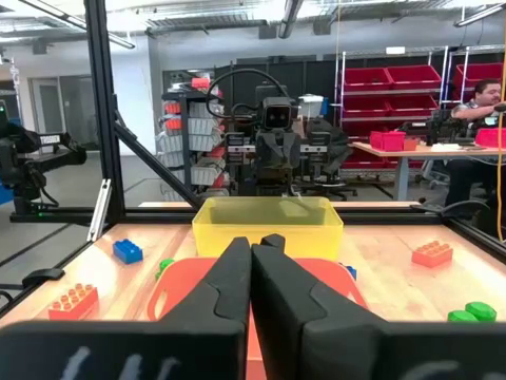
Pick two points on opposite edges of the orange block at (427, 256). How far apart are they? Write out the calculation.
Real span ≈ 6.2 cm
Opposite edges: (414, 261), (450, 248)
Span in pixels = √((450 - 414)² + (261 - 248)²) = 38 px
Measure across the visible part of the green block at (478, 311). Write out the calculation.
Real span ≈ 2.7 cm
Opposite edges: (468, 311), (495, 311)
Span in pixels = 495 - 468 = 27 px
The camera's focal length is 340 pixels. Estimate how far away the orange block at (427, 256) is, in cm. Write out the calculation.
Depth = focal length · real span / span in pixels = 340 · 6.2 / 38 = 55.5 cm
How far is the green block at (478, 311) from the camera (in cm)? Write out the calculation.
Depth = focal length · real span / span in pixels = 340 · 2.7 / 27 = 34.0 cm
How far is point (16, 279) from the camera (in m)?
1.79
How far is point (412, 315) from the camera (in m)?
0.41
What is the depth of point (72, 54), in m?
4.64
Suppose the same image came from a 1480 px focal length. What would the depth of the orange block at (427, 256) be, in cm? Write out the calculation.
Depth = focal length · real span / span in pixels = 1480 · 6.2 / 38 = 241.5 cm
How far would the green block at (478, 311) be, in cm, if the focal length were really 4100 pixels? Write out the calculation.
Depth = focal length · real span / span in pixels = 4100 · 2.7 / 27 = 410.0 cm
